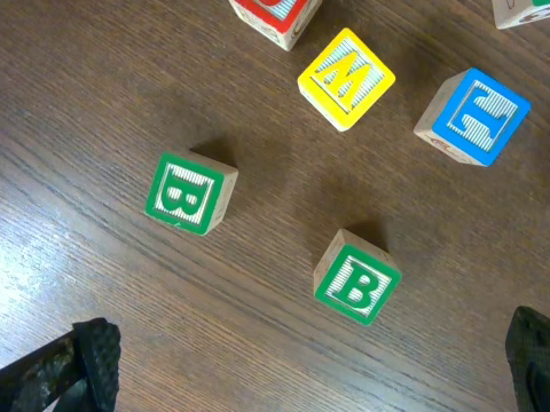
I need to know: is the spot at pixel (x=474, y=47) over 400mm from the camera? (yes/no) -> no
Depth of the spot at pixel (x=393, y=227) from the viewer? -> about 190mm
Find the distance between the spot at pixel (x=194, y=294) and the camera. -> about 209mm
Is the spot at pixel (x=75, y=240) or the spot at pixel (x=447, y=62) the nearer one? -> the spot at pixel (x=447, y=62)
